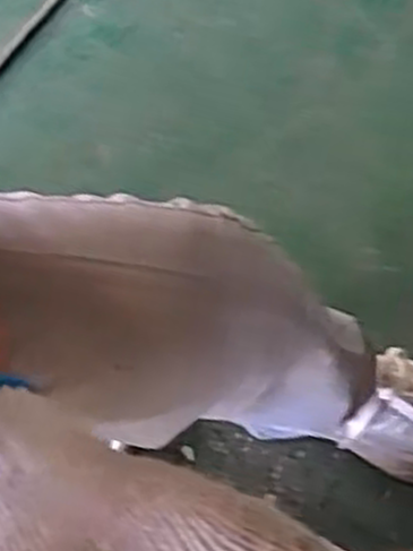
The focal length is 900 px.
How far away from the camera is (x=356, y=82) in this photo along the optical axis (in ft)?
3.365

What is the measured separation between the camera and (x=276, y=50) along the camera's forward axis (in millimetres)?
1025

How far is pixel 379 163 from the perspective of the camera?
39.69 inches

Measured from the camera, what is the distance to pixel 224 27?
3.384 feet

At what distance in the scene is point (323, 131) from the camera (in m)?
1.007

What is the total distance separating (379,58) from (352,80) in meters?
0.048

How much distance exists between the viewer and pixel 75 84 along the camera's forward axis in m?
0.996

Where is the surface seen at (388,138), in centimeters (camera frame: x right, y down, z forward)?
(20.5, -15.5, 101.7)

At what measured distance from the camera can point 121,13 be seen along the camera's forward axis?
102.1cm

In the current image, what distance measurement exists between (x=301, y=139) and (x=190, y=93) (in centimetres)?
13.6

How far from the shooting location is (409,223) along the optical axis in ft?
3.257

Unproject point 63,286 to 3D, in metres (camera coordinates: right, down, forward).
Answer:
(-0.065, 0.005, 0.408)

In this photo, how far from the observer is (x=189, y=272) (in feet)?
1.344

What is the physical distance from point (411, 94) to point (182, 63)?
26.7 centimetres

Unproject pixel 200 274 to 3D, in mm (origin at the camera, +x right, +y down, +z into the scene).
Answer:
(-3, -1, 411)

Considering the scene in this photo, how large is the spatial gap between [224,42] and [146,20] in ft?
0.308
